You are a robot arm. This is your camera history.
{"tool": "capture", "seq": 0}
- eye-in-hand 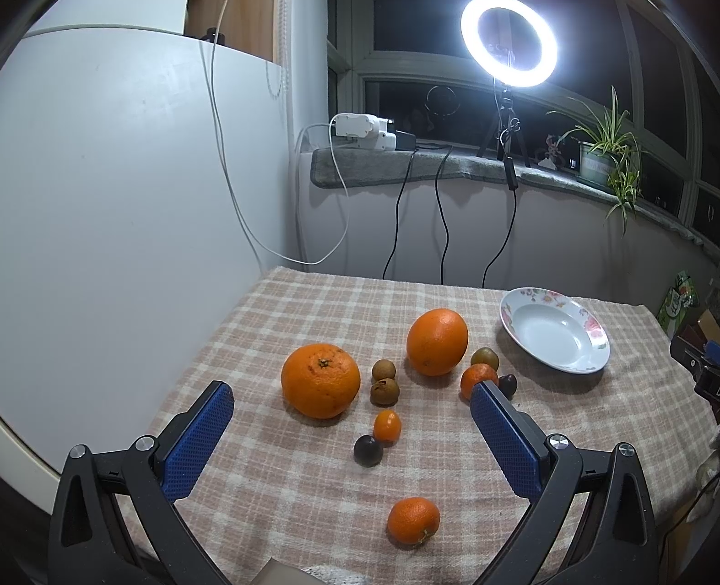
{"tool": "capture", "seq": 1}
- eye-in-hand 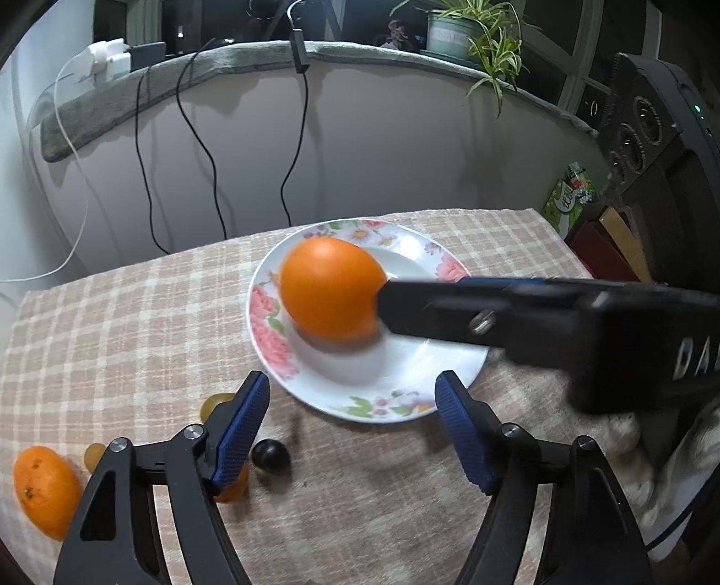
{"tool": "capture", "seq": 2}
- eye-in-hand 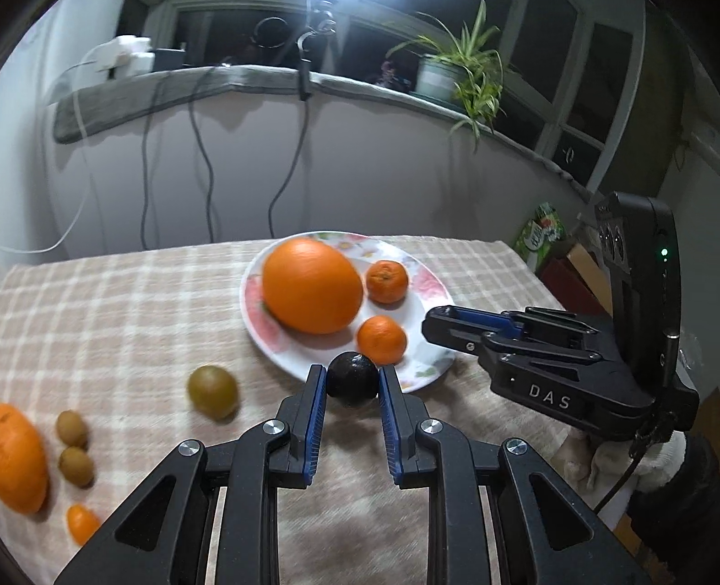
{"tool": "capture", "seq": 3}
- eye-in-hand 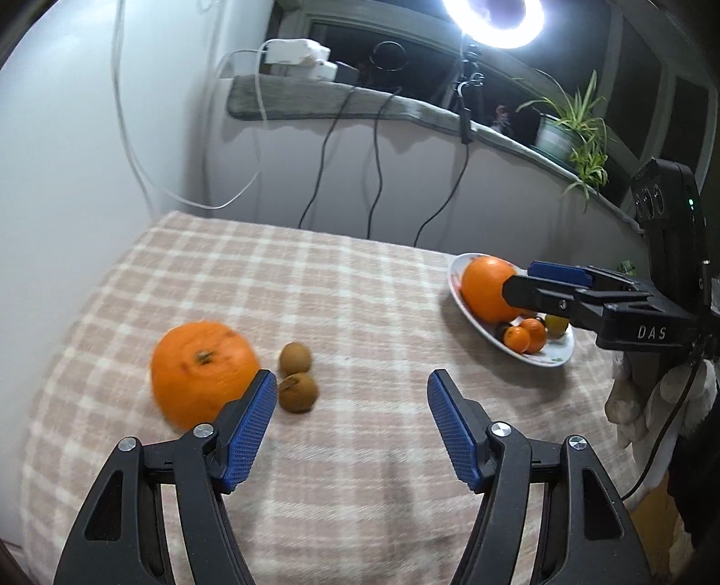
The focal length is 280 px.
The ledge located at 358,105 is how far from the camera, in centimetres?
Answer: 39.1 centimeters, roughly.
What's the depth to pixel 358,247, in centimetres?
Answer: I'd say 34.7 centimeters.
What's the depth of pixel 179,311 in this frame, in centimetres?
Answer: 21.1 centimeters from the camera.
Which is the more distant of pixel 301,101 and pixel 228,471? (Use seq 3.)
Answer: Probably pixel 301,101.
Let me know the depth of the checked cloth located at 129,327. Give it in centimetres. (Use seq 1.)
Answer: Looks like 18.4 centimeters.
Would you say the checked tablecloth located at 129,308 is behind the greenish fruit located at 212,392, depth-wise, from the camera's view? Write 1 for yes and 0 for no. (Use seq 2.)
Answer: 1
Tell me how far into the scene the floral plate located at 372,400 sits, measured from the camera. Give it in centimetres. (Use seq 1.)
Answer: Maybe 15.8 centimeters.
